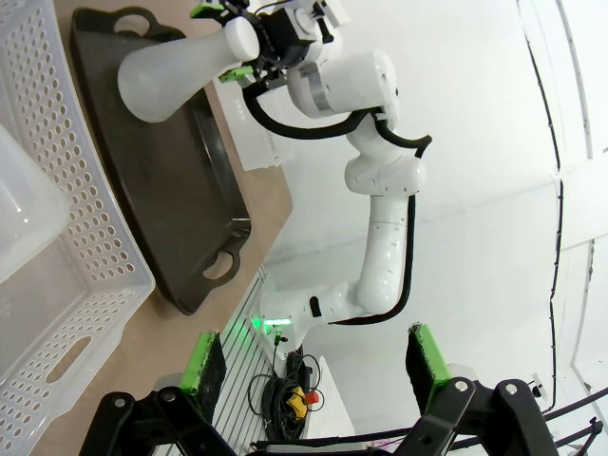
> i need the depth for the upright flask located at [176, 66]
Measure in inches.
Roughly 13.7 inches.
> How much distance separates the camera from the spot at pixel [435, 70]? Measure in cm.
Roughly 137.6 centimeters.
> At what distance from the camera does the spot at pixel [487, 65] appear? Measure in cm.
Roughly 131.1 centimeters.
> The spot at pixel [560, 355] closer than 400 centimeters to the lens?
Yes.
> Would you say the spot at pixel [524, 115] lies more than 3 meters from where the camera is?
No.
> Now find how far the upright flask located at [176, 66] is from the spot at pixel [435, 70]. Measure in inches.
Roughly 54.6 inches.
